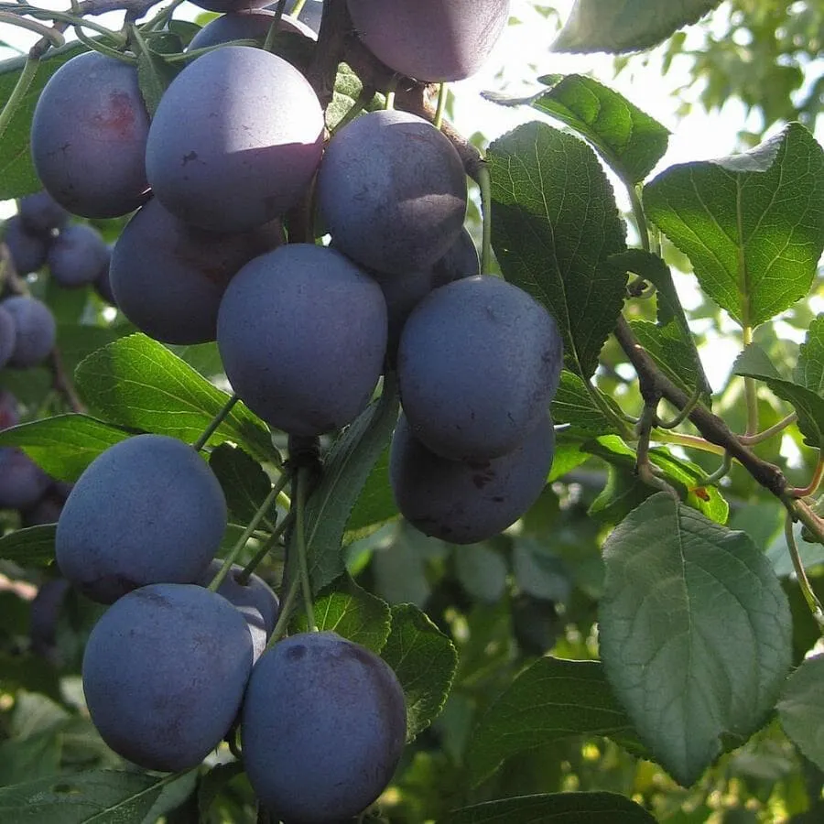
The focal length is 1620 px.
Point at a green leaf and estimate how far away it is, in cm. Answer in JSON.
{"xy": [692, 633], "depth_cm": 32.2}
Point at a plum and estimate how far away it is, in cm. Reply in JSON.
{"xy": [303, 337], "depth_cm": 31.7}
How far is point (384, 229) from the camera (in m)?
0.320
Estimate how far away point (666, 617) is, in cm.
32.5
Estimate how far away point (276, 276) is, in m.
0.318
